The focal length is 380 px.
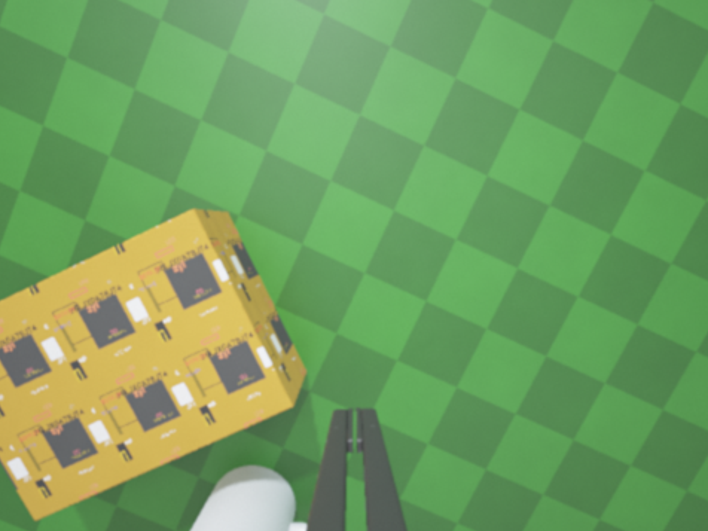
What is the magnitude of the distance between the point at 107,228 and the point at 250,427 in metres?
0.181

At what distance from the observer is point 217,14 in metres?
0.258

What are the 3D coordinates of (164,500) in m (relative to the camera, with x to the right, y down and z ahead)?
(-0.148, 0.184, 0.297)

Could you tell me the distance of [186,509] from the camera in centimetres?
29.8

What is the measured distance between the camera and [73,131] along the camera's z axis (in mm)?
269

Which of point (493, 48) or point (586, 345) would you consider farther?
point (586, 345)

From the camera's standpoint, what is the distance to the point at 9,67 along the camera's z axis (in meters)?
0.265

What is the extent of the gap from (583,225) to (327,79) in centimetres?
20.8

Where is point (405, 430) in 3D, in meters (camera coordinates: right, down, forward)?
(0.040, 0.126, 0.287)

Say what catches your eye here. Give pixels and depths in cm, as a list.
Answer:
- box (124, 362): 22.6 cm

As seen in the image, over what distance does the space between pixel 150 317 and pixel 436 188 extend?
20.2cm

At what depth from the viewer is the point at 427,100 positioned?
0.857 feet

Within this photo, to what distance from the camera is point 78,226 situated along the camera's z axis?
0.276m

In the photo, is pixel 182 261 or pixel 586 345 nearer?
pixel 182 261

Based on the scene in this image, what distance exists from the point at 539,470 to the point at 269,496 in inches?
8.01

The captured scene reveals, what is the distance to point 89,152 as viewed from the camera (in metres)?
0.270

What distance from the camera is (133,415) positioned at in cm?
23.0

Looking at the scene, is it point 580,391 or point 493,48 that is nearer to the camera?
point 493,48
